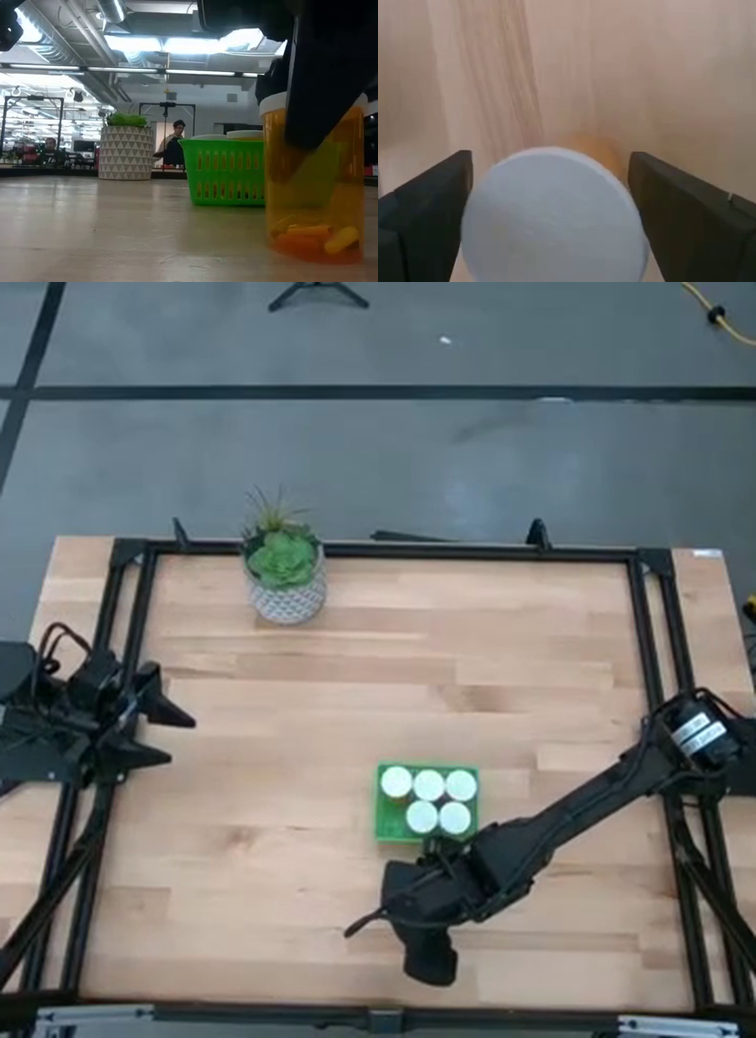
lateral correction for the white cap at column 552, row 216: Left: 0.4 cm.
